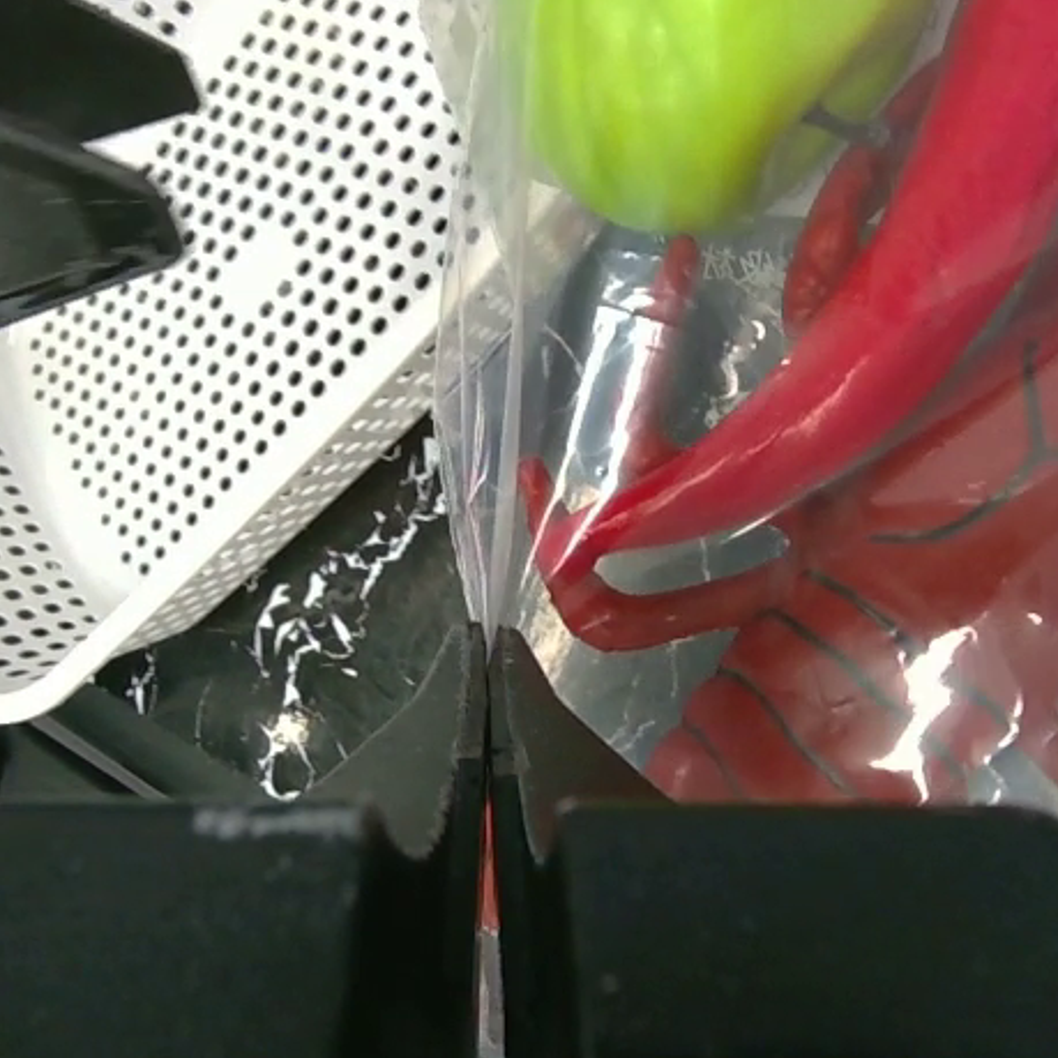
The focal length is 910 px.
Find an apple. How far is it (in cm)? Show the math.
Pixel: (664, 84)
Endpoints: (510, 100), (881, 100)
Apparent span = 881 - 510 = 371 px
True span: about 6.2 cm
Depth = focal length * true span / apparent span = 910 * 6.2 / 371 = 15.2 cm
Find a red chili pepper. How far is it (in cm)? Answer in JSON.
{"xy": [1038, 47], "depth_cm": 12.8}
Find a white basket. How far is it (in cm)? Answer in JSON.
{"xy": [56, 492], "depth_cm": 41.8}
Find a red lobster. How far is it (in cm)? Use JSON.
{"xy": [1013, 554], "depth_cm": 17.7}
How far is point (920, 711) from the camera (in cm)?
19.1
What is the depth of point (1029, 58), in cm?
12.8
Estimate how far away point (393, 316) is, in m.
0.339
